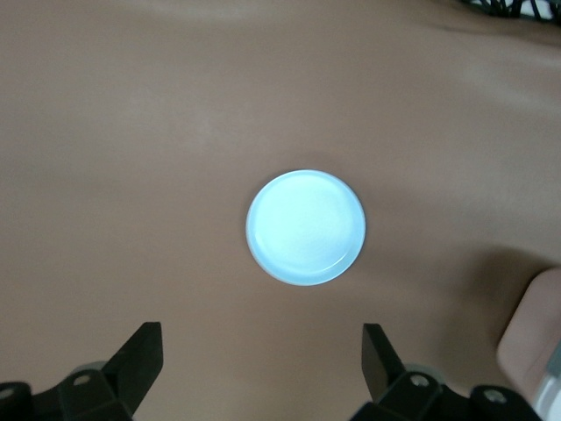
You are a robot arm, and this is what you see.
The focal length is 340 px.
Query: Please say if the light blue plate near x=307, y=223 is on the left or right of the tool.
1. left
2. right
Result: 2
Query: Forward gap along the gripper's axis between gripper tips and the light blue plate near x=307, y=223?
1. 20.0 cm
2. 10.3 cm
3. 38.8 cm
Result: 3
